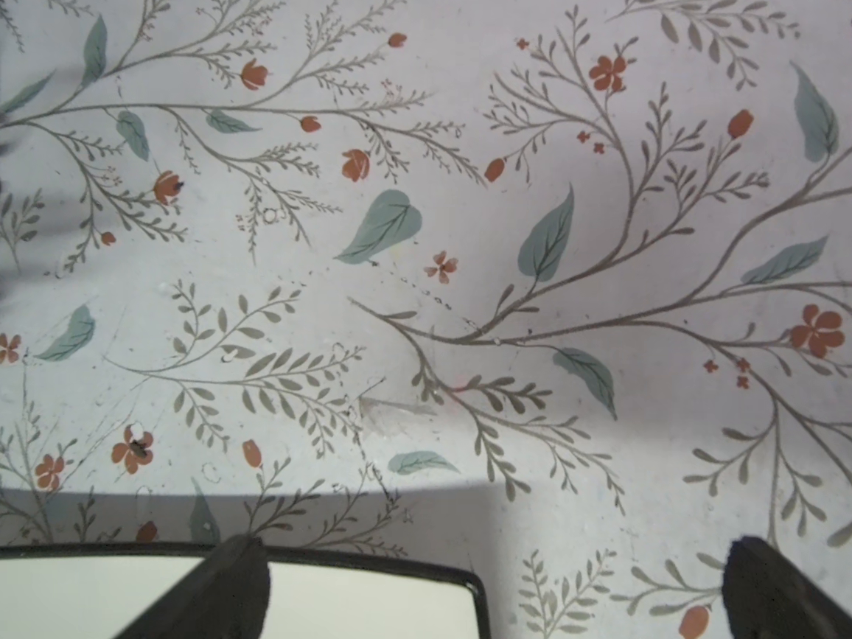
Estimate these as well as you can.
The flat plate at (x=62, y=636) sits 170 mm from the gripper's fingertips.
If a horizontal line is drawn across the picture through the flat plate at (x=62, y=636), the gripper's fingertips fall above it.
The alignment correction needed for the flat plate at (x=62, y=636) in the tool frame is 143 mm left and 84 mm down.
